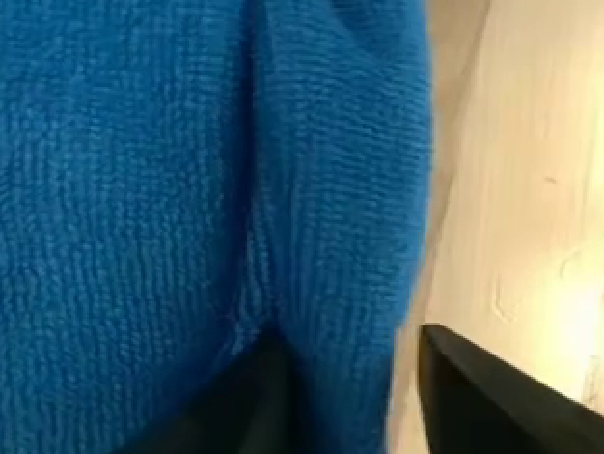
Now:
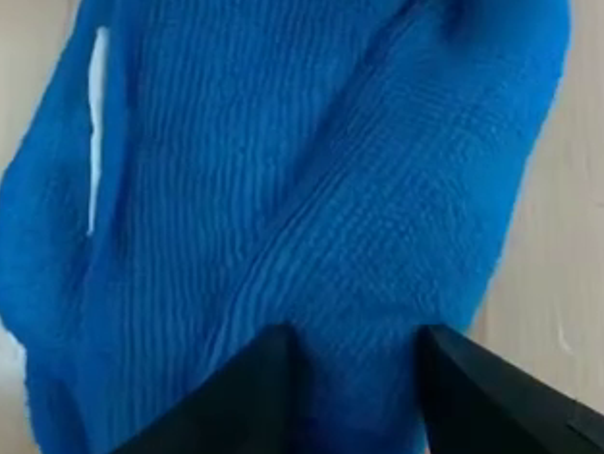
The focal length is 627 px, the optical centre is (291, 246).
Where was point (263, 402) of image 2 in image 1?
on the gripper
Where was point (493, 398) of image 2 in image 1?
on the gripper
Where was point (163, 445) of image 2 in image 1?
on the gripper
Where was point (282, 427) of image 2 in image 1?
on the gripper
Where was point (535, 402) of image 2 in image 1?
on the gripper
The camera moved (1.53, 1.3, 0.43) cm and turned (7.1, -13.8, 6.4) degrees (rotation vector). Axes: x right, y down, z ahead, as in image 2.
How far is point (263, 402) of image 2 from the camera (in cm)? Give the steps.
Match in image 1: it moves with the camera, so can't triangulate
Depth by eye ≈ 7.7 cm
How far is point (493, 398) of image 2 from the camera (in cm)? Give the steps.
Match in image 1: it moves with the camera, so can't triangulate
Depth by eye ≈ 7.5 cm
